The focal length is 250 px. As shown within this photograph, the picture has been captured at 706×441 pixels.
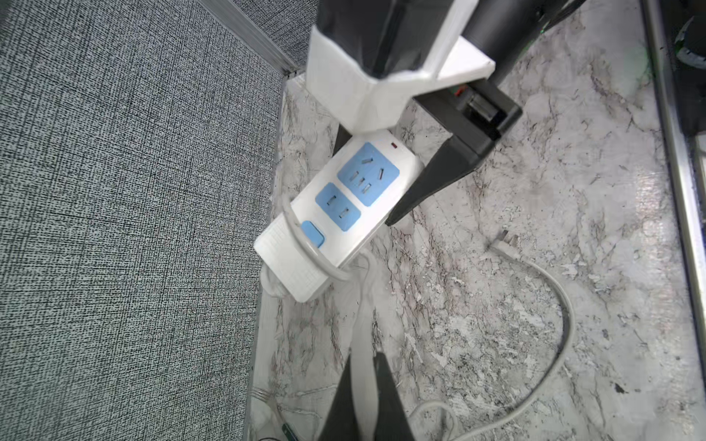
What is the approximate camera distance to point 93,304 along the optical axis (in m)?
0.394

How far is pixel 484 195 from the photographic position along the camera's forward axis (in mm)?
384

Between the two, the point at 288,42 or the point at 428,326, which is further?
the point at 288,42

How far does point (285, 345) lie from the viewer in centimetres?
52.7

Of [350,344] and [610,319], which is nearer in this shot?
[610,319]

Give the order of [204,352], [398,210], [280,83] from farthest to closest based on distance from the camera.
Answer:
1. [280,83]
2. [204,352]
3. [398,210]

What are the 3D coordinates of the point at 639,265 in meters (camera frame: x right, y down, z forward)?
(0.324, 0.044, 0.287)

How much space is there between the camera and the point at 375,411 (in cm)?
6.7

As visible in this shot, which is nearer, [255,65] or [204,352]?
[204,352]

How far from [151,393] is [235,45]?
2.362ft

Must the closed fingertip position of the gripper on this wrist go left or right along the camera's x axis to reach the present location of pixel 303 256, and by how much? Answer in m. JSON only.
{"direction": "left", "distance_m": 0.041}

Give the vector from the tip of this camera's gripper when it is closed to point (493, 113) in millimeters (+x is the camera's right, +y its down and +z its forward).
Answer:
(71, -106, 37)

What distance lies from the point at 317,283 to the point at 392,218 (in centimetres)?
6.9

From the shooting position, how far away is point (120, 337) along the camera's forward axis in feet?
1.377

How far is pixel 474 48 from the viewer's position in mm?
121

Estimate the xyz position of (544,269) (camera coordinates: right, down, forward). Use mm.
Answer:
(243, 56, 328)

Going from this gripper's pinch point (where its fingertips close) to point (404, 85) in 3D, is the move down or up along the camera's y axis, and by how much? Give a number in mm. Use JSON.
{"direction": "up", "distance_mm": 93}

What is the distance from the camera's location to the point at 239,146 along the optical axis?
60.5 centimetres

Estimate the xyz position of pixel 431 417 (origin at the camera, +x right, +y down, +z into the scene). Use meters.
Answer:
(0.105, 0.268, 0.367)

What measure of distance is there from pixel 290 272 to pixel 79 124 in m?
0.478

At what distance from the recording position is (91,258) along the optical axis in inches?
15.53

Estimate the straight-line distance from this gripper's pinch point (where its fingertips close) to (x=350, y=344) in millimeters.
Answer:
391

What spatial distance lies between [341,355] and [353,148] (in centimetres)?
39.5

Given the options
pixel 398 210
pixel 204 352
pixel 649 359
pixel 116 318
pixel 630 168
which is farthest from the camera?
pixel 204 352

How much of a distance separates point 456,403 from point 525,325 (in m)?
0.143

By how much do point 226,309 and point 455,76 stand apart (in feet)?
2.053

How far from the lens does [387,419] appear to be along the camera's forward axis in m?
0.063
